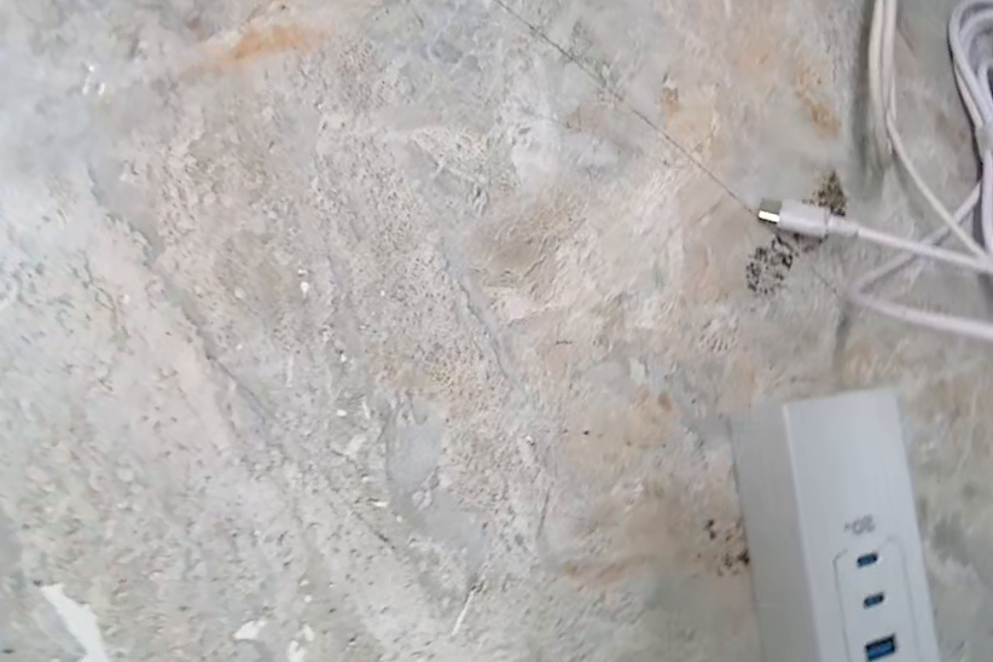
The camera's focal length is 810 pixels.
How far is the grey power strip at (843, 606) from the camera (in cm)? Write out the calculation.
True size ≈ 5.1 cm
Edges: (759, 620), (928, 593)
Size in the image = √((928 − 759)² + (620 − 593)²) = 171 px
Distance from the camera = focal length × true size ÷ size in the image = 810 × 5.1 ÷ 171 = 24.2 cm
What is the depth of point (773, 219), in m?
0.277
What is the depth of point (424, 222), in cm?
23.0
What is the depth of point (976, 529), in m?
0.297
